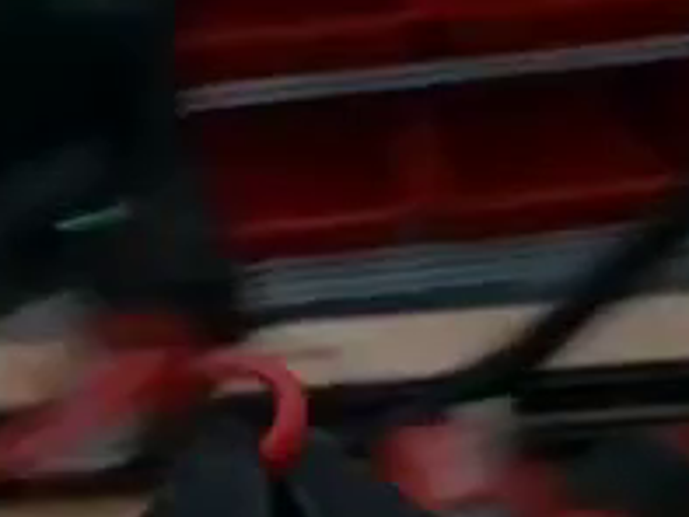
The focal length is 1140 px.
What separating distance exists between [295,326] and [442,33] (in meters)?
1.225

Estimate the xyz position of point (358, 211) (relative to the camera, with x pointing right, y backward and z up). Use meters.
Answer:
(0.017, -2.017, 0.082)

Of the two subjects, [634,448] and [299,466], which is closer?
[299,466]

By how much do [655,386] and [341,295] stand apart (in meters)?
1.375

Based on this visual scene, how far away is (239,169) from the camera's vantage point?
201.8 centimetres

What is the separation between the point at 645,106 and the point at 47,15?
197.3 centimetres

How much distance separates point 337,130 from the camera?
6.689 feet

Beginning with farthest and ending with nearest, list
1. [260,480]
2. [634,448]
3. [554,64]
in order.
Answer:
[554,64] → [634,448] → [260,480]

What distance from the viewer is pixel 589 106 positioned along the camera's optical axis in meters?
2.163

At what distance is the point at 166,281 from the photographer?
55.3 centimetres

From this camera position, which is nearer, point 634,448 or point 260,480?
point 260,480

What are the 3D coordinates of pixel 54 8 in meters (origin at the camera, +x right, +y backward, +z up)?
(-0.080, -0.306, 0.069)

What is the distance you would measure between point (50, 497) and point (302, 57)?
1.367 m

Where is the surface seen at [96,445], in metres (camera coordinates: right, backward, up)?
(-0.143, -0.633, -0.107)

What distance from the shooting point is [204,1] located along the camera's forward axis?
1.857 m

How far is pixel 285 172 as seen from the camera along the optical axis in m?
2.021

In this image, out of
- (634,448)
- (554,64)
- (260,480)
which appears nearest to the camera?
(260,480)

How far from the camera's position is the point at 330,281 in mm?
2031

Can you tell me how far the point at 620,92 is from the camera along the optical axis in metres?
2.181

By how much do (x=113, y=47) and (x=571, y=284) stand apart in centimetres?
33.3

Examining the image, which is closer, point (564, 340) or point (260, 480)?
point (260, 480)

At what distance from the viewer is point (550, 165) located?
2080 mm

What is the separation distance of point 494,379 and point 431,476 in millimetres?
84
